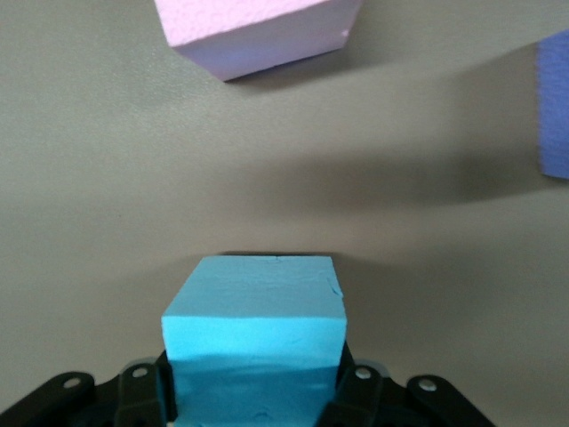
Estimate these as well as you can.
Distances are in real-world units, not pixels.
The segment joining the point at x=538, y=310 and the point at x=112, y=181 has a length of twenty-four centimetres.
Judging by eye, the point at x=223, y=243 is nineteen centimetres from the camera.
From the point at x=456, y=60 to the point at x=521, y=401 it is nineteen centimetres.
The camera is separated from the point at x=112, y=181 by nineteen centimetres.
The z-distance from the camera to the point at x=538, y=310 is nineteen centimetres.
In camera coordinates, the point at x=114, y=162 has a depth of nineteen centimetres.
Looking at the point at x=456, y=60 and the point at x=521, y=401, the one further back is the point at x=521, y=401.
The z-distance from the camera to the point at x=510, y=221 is eighteen centimetres.
